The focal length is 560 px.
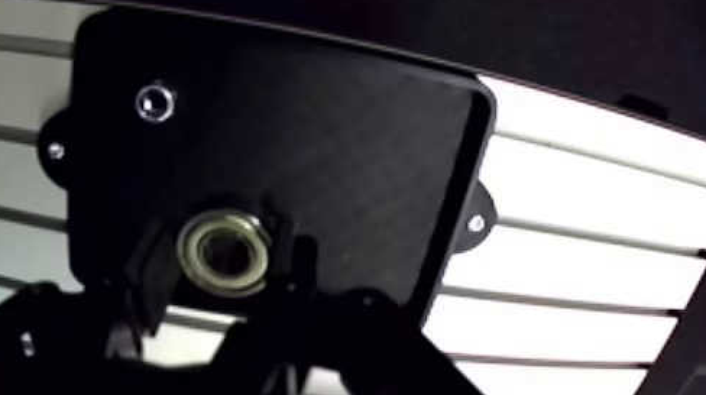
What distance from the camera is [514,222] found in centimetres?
30.5

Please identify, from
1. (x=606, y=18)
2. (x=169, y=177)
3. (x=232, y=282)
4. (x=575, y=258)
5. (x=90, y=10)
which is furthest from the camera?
(x=606, y=18)

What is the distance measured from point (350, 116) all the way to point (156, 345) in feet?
0.607

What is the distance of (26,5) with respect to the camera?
0.227m

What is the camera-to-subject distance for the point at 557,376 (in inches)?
14.24

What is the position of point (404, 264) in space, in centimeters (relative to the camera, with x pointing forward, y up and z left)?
(30.0, -3.6, -2.8)

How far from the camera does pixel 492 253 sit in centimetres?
31.0

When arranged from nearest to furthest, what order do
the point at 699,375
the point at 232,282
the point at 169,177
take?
the point at 232,282 < the point at 169,177 < the point at 699,375

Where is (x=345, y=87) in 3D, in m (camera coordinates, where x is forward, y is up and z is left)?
(0.256, 0.051, 0.004)

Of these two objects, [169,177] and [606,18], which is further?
[606,18]

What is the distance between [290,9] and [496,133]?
0.969 metres

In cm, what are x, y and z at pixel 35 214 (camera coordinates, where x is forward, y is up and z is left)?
(27.9, -1.1, 18.0)

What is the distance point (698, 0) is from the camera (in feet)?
3.893

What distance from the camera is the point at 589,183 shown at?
29.6 centimetres

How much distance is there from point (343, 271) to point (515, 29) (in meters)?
1.069

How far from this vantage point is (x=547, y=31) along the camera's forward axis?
3.965ft

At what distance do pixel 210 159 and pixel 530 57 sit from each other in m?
1.128

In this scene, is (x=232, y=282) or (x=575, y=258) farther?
(x=575, y=258)

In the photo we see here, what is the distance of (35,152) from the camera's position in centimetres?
26.0

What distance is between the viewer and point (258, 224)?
0.567 feet

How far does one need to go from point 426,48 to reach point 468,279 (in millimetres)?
976

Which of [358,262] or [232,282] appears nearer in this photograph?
[232,282]

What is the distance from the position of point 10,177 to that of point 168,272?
0.170 metres
